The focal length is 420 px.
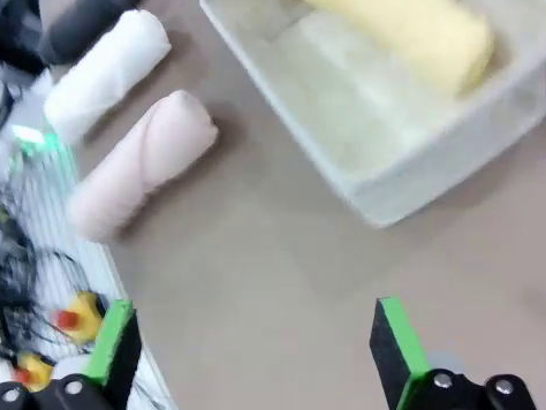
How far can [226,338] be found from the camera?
435 mm

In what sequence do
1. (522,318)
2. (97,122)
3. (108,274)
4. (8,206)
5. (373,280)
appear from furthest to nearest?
(8,206), (108,274), (97,122), (373,280), (522,318)

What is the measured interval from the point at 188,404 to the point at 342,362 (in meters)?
0.196

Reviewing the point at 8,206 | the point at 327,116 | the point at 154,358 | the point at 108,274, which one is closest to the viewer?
the point at 327,116

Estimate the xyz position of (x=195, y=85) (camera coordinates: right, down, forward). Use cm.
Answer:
(-10.0, -15.4, 51.8)

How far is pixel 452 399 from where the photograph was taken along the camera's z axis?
9.2cm

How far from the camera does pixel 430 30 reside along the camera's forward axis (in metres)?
0.318

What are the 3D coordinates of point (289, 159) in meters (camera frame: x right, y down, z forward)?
(0.018, -0.048, 0.439)

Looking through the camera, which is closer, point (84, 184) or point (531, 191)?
point (531, 191)

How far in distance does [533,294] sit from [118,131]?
55.2cm

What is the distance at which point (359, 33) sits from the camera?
0.425 m

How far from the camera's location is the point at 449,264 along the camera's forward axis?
34.8 cm

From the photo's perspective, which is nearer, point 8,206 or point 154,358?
point 154,358

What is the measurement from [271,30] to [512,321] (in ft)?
1.299

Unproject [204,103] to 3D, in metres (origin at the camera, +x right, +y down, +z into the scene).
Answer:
(-0.085, -0.127, 0.505)

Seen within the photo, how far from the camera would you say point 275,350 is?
40.8 cm

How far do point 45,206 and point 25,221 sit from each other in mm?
93

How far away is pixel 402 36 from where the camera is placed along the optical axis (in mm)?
337

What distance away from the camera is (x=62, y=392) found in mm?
89

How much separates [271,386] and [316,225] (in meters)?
0.172

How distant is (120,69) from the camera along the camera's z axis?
0.511 metres

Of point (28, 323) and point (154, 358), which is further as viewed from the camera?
point (28, 323)

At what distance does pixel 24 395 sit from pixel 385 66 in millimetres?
415
